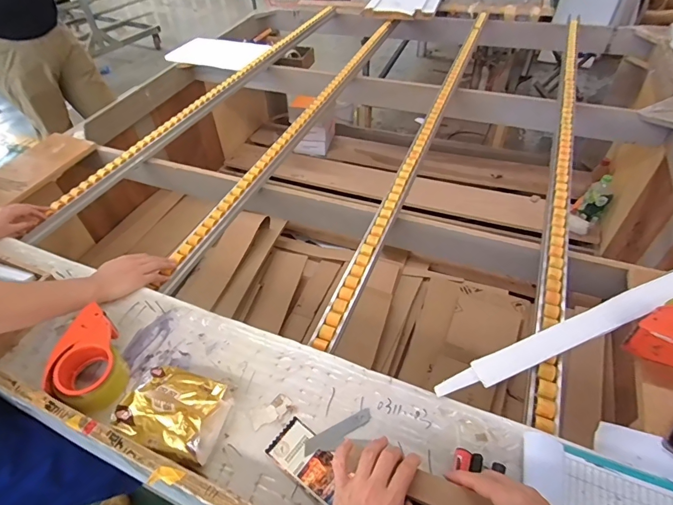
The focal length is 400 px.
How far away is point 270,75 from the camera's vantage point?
1.546 m

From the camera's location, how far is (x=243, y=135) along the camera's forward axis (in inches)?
82.61

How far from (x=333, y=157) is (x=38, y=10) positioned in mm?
1379

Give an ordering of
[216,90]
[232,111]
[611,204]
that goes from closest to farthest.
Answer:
[216,90], [611,204], [232,111]

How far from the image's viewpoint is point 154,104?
1507mm

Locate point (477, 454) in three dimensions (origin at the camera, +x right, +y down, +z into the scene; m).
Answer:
(0.176, 0.254, 0.513)

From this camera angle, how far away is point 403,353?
127.4 centimetres

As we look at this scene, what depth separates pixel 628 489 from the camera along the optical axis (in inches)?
19.36

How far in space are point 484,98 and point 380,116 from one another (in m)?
1.431

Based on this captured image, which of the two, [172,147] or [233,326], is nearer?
[233,326]

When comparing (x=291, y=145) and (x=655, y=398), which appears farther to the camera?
(x=291, y=145)

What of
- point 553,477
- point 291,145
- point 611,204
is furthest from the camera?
point 611,204

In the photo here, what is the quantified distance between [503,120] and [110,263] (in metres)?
1.399

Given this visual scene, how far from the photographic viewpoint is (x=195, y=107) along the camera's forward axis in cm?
125.4

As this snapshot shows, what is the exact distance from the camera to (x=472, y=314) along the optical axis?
1363mm

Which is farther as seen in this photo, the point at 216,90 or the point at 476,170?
the point at 476,170

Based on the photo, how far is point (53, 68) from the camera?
1583mm

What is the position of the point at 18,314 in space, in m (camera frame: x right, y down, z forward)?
(-0.487, 0.096, 0.583)

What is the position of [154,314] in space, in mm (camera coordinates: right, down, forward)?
(-322, 111, 687)

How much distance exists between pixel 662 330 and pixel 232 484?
2.174 feet

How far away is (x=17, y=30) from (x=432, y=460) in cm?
197.2

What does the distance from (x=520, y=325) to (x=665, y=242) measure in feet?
1.441

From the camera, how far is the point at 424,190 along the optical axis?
198.6 centimetres
